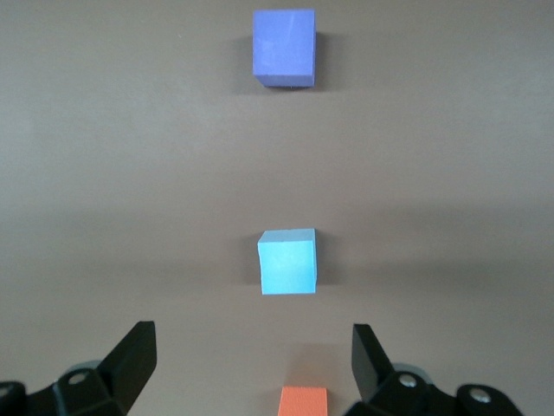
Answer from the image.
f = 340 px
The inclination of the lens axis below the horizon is 78°.
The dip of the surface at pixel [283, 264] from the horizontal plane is 3°.
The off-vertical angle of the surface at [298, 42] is 89°.
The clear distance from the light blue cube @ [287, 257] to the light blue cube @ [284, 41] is 16.1 cm.
